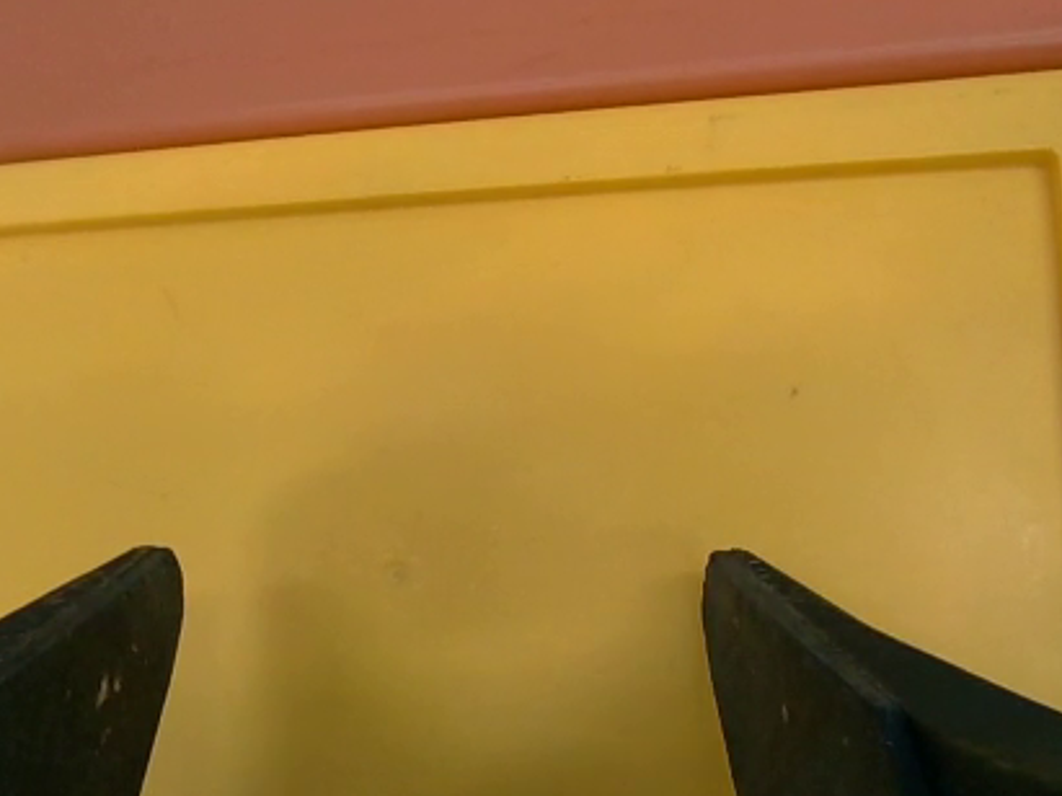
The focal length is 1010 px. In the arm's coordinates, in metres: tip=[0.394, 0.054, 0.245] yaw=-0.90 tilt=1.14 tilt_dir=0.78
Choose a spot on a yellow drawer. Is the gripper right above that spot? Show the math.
Yellow drawer: pixel (445, 394)
Where the gripper would land: (471, 588)
Error right in the image: about -0.004 m
Error up in the image: about 0.034 m
Image right, in the arm's axes = (cos(yaw), sin(yaw)) = (cos(-0.90), sin(-0.90)) = (0.622, -0.783)
Image up, in the arm's axes = (-sin(yaw), cos(yaw)) = (0.783, 0.622)
Move = error right * image right + error up * image up = -0.004 * (0.622, -0.783) + 0.034 * (0.783, 0.622) = (0.024, 0.024) m
Goal = tip + move = (0.394, 0.054) + (0.024, 0.024) = (0.418, 0.078) m
Distance to move = sqrt(0.024^2 + 0.024^2) = 0.034 m
Lined up (within 0.02 m)? 0.034 >= 0.02, so no
